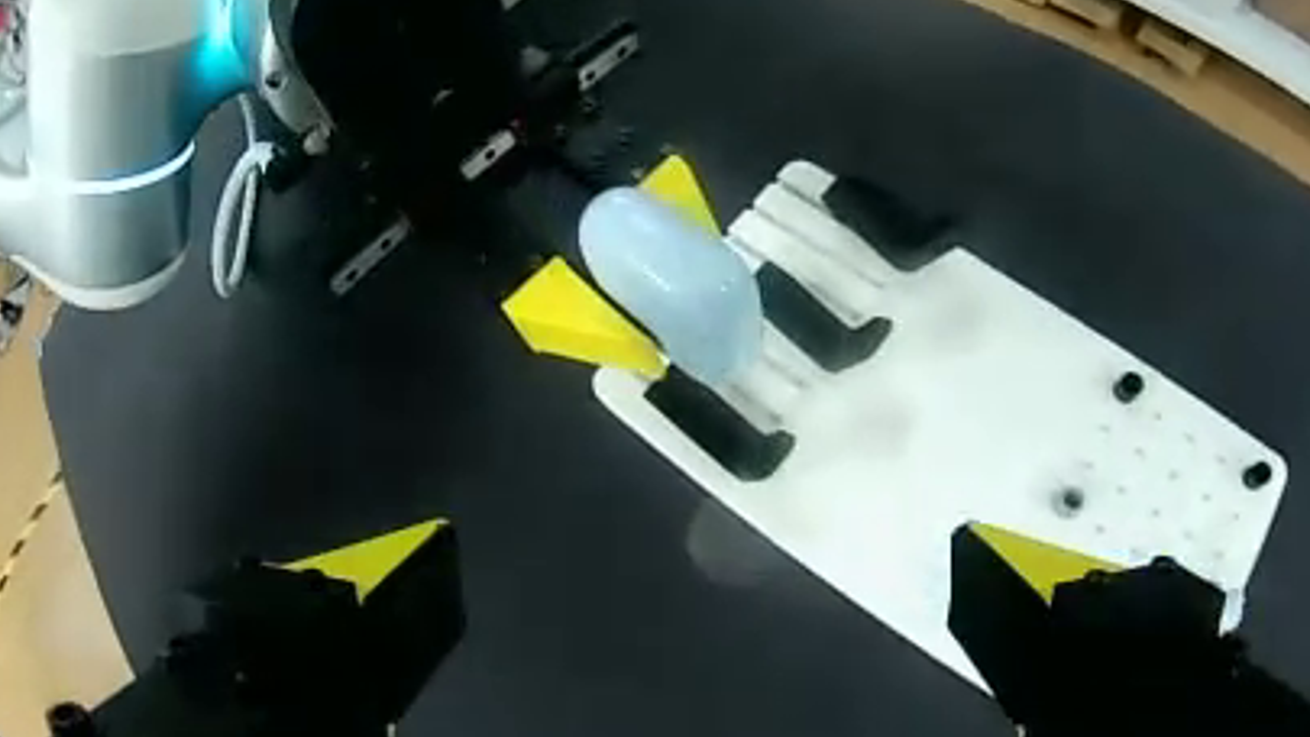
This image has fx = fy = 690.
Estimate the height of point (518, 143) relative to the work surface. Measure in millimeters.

Its height is 128 mm.

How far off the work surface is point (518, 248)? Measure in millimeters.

Its height is 129 mm.

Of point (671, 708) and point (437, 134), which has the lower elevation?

It's point (671, 708).

